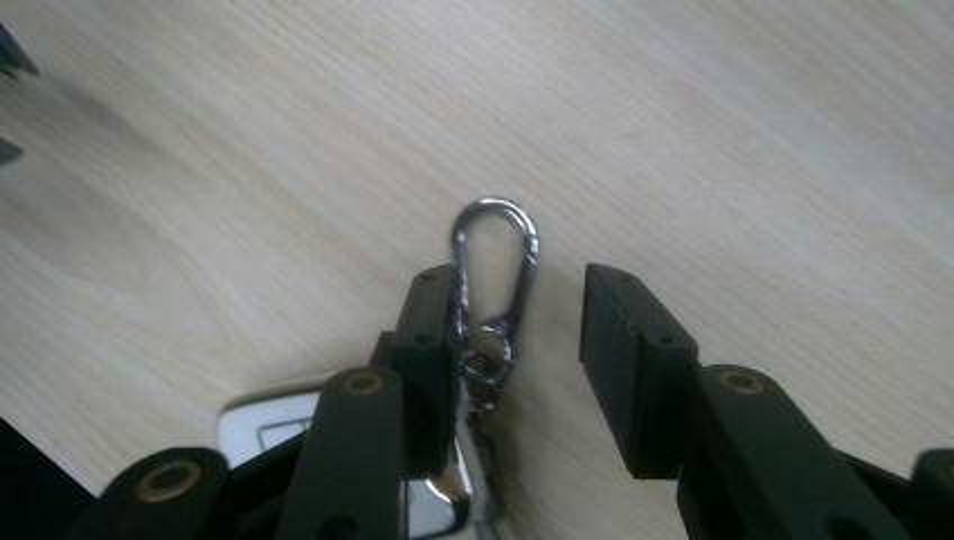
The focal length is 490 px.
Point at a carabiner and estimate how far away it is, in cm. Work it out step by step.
Position in the image: (489, 365)
Endpoints: (496, 199), (496, 403)
Size in pixels = 403 − 199 = 204 px
True size ≈ 5.2 cm
Depth = focal length × true size / size in pixels = 490 × 5.2 / 204 = 12.5 cm
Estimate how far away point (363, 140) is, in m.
0.128
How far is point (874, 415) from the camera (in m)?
0.114
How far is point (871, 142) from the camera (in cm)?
11.1
